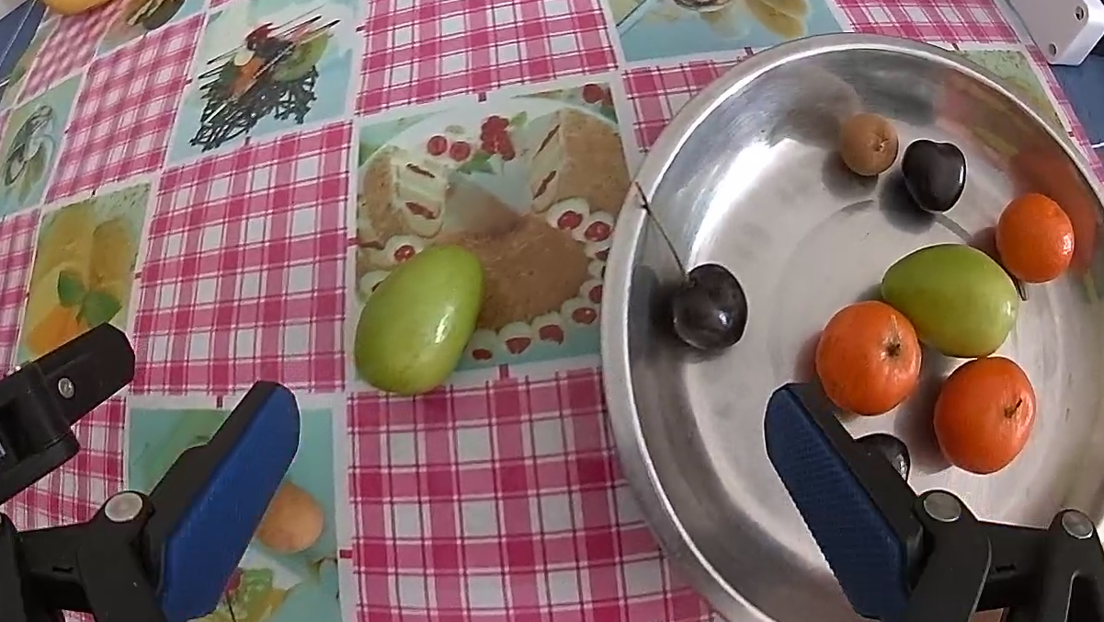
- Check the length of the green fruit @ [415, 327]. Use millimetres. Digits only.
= 53
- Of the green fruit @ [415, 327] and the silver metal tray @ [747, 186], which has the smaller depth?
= green fruit
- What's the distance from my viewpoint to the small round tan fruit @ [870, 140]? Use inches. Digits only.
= 7.3
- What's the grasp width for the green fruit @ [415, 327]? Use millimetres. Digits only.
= 35
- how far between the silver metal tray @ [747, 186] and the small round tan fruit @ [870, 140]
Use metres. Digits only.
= 0.053
